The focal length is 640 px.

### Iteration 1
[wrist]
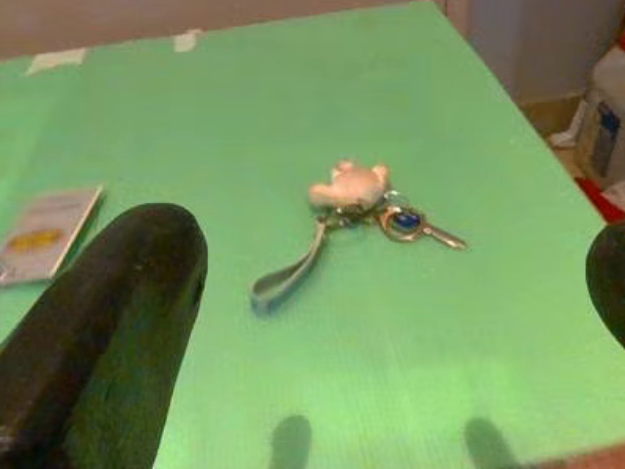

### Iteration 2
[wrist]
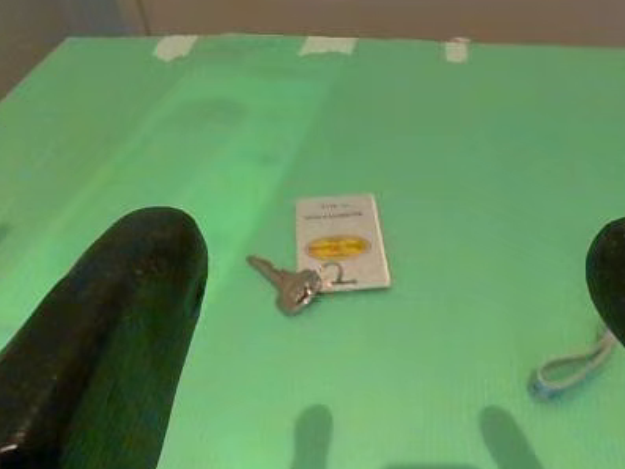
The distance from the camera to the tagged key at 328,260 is 14.1 inches.
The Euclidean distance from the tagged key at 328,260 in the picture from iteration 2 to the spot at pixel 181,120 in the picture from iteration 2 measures 7.2 inches.
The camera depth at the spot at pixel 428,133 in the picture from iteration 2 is 17.4 inches.
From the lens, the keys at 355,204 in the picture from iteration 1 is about 14.3 inches away.
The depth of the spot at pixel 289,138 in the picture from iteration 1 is 17.0 inches.
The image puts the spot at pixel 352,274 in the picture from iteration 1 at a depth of 13.2 inches.
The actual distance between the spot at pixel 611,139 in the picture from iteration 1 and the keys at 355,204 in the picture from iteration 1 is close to 30.1 inches.
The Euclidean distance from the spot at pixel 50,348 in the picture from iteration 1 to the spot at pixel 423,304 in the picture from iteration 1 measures 10.5 inches.
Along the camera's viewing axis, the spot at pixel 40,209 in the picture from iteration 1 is 15.5 inches out.
